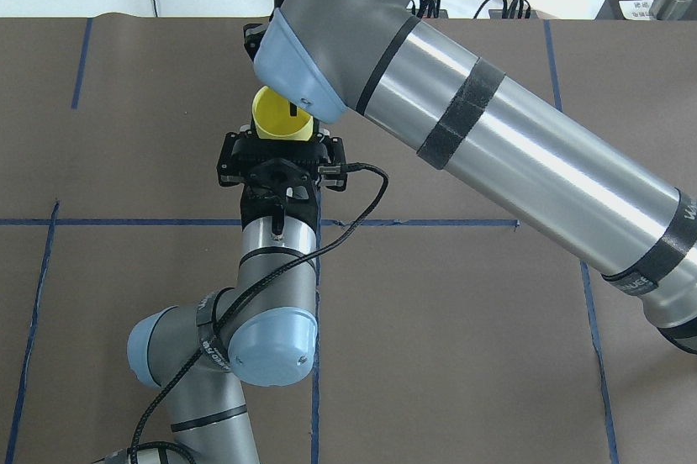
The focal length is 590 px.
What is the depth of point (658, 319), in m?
0.423
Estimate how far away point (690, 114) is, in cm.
97.4
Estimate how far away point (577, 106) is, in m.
0.975
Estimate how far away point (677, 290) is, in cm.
40.0
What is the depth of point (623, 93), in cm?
98.5
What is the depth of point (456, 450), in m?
0.784
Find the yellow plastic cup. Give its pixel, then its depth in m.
(271, 117), 0.636 m
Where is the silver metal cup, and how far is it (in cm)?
(667, 5), 107.6 cm
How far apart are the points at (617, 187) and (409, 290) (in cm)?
48.2
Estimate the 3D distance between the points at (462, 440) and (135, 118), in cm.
71.5
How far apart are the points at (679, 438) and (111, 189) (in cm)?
89.2
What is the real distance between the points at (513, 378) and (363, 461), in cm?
23.8
